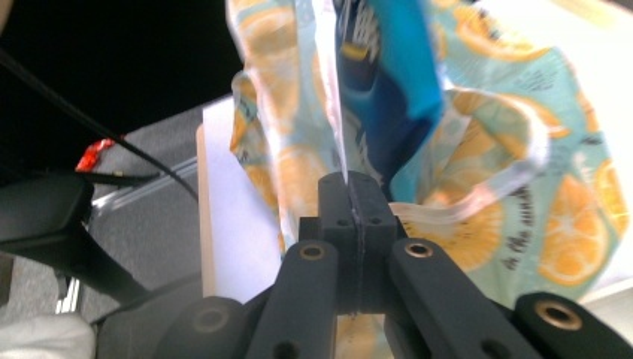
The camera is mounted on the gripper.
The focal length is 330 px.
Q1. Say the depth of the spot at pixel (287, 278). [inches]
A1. 2.5 inches

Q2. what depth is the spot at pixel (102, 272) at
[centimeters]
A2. 52.3 centimeters

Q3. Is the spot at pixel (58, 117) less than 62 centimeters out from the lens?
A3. nope

